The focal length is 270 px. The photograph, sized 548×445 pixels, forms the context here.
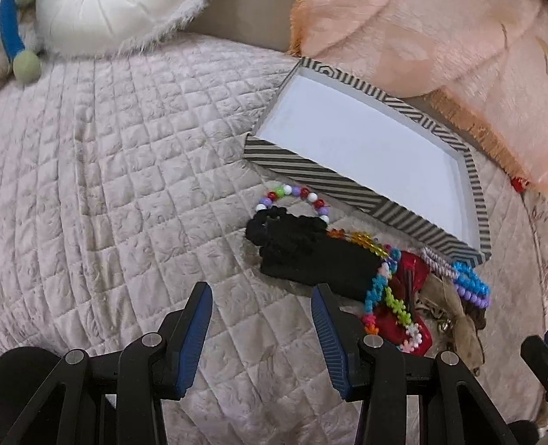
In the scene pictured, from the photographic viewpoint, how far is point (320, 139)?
318mm

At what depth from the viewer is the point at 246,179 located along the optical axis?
266 mm

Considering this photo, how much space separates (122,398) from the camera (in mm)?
49

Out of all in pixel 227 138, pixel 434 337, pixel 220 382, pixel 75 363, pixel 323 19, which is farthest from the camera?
pixel 323 19

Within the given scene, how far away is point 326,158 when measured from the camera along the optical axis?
0.30 m

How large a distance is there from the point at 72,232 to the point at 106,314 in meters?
0.08

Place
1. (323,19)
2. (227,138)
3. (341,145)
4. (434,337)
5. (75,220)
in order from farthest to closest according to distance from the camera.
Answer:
(323,19) → (341,145) → (227,138) → (434,337) → (75,220)

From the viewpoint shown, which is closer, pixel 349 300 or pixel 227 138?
pixel 349 300

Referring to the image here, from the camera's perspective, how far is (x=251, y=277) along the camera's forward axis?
0.22m

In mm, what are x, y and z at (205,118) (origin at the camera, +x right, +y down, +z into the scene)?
(-82, -127, 301)

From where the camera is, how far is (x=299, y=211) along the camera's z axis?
260 mm

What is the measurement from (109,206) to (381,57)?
1.598 feet

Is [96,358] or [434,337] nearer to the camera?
[96,358]

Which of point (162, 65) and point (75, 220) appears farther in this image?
point (162, 65)

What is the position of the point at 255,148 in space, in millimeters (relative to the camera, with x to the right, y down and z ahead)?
(-18, -73, 258)

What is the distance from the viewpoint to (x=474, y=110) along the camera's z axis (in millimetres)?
395

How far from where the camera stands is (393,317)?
207 mm

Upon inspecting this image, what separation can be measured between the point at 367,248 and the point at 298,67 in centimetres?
30.1

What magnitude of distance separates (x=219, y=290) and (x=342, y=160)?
0.21 meters

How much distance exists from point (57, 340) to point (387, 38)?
616 mm

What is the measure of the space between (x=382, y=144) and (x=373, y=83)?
170 millimetres

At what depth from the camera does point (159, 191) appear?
23.6cm

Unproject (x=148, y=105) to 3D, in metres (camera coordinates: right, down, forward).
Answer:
(-0.158, -0.151, 0.292)
